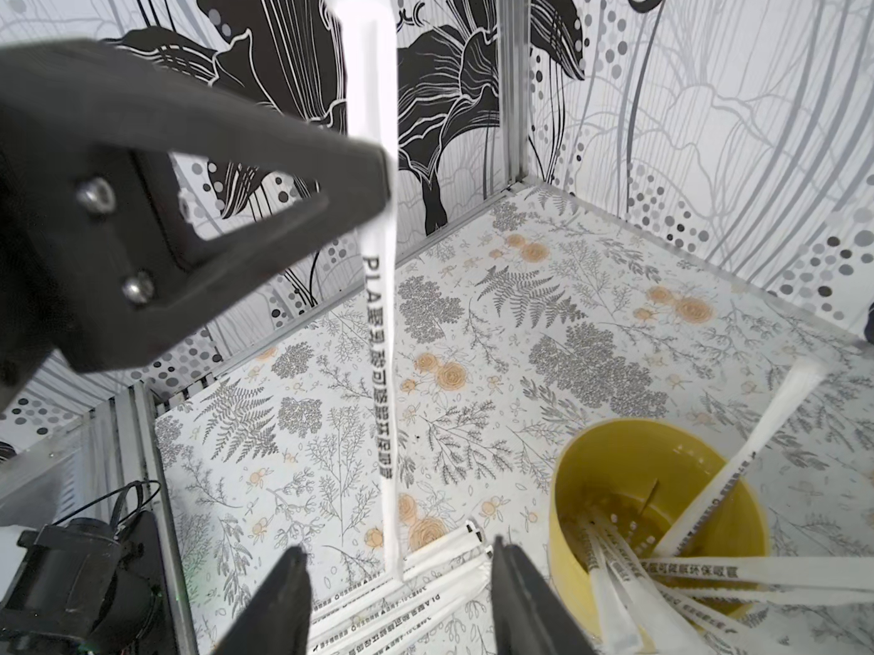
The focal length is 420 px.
* **forward TCP travel left to the mustard-yellow cup seen at 627,454:** 18.0 centimetres.
* **the mustard-yellow cup seen at 627,454 lateral position vs fingertips:** Right by 16.6 centimetres.
